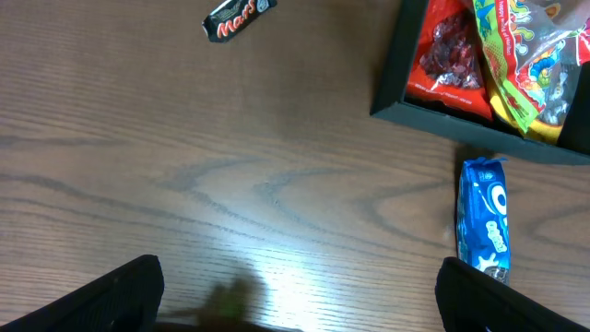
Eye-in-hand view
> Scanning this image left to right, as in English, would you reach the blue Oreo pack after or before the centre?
after
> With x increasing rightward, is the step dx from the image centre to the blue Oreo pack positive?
yes
